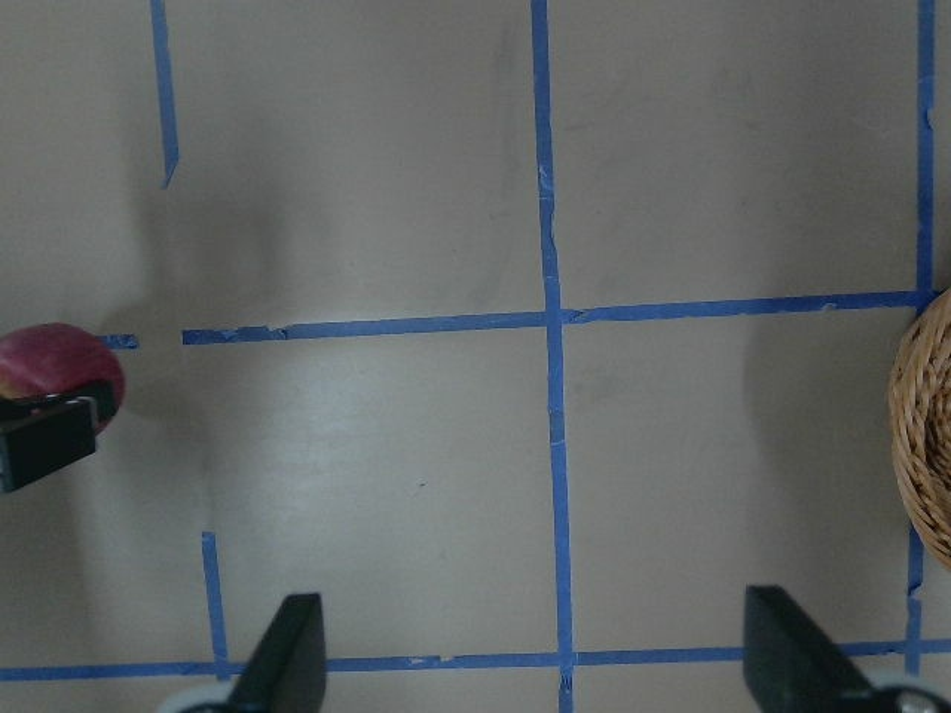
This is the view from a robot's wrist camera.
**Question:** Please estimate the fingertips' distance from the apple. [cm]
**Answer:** 33.3

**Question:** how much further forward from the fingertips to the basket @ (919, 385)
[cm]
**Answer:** 21.7

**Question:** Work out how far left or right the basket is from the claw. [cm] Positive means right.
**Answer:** +22.6

